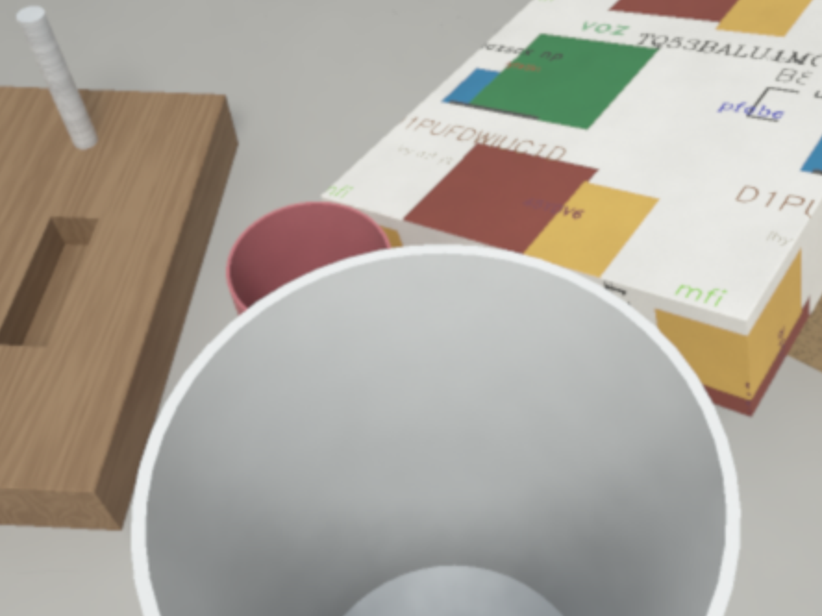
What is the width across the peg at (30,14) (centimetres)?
0.9

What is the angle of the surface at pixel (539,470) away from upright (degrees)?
1

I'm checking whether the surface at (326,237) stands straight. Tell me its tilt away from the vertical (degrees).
1

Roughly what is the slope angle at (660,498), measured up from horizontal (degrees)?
90

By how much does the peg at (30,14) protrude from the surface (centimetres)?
6.1

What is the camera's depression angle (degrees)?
53

